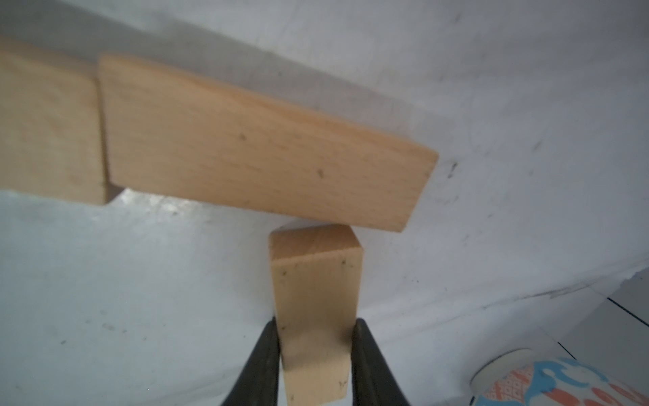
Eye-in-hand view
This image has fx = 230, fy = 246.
How much up-down offset separates the plain wooden block @ (x=316, y=257) from the TCP's approach line in the tool frame? Answer in a sentence.
In the tool frame, the up-or-down offset from the tool line to the plain wooden block @ (x=316, y=257) is 4.3 cm up.
How far is the plain wood block @ (x=52, y=162) from the fingertips, broken down into sideways, up-down and forward-back? Answer in a sentence.
My fingers reach the plain wood block @ (x=52, y=162) once I move 5.3 cm left, 7.4 cm up and 1.9 cm back.
